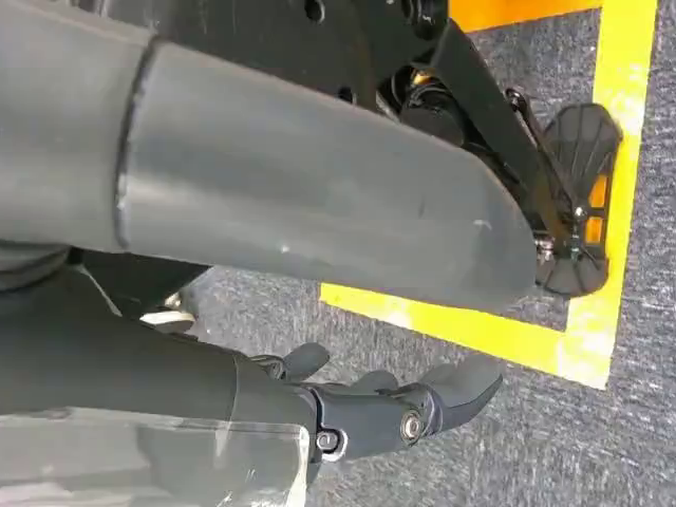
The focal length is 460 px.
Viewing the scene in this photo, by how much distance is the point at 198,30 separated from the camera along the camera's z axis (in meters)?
0.115

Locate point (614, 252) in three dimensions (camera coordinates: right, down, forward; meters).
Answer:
(0.223, 0.000, 0.351)

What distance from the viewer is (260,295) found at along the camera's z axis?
76.1cm

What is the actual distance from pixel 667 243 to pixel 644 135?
85 millimetres

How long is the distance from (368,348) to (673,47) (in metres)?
0.422

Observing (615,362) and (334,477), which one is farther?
(334,477)

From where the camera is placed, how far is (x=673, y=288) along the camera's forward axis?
319 millimetres

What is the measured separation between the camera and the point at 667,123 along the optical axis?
0.321m

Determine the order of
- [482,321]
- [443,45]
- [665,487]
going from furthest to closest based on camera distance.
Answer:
[482,321]
[665,487]
[443,45]

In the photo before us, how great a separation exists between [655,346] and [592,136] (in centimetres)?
17.1

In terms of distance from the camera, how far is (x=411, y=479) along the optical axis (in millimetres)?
517

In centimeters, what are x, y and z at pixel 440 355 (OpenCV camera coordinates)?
(11.2, 11.0, 48.6)

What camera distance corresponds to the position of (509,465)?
421 millimetres

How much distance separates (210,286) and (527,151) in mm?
726

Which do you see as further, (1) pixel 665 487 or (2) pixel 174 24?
(1) pixel 665 487

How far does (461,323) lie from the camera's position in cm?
47.0

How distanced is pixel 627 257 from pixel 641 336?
6.3 cm

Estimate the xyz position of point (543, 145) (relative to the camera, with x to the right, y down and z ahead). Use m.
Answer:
(0.142, -0.075, 0.305)

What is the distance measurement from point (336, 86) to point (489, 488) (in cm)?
43.7

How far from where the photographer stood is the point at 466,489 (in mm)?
459

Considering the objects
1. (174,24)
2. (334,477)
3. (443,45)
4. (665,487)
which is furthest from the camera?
(334,477)

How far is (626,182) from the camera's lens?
13.48 inches
